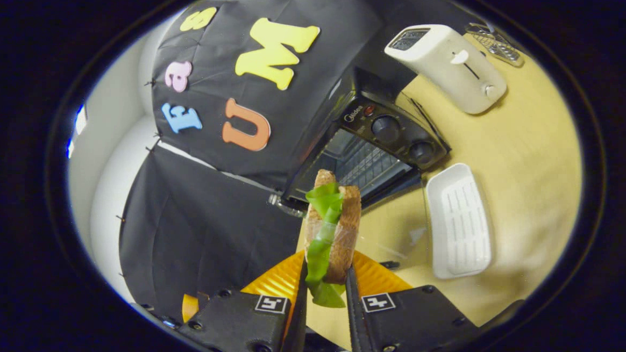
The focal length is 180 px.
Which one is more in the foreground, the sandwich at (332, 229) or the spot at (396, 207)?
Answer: the sandwich at (332, 229)
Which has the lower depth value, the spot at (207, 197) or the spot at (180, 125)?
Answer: the spot at (180, 125)
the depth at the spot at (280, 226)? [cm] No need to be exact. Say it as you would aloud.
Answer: one hundred eighteen centimetres
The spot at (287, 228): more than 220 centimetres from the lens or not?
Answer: no
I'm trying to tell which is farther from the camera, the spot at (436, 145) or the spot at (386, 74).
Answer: the spot at (386, 74)
